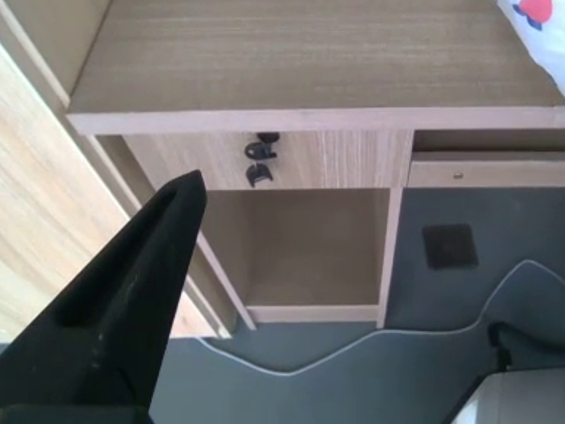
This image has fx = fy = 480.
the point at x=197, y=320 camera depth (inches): 36.0
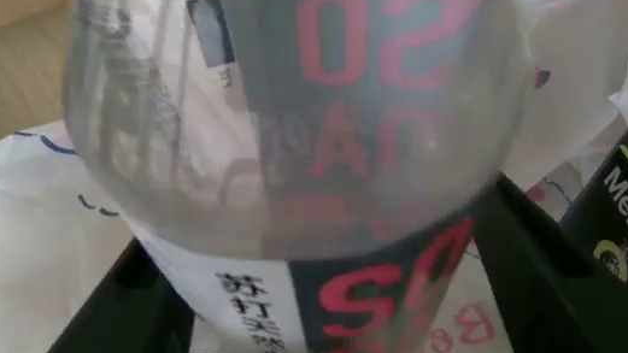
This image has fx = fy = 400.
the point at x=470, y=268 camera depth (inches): 7.3
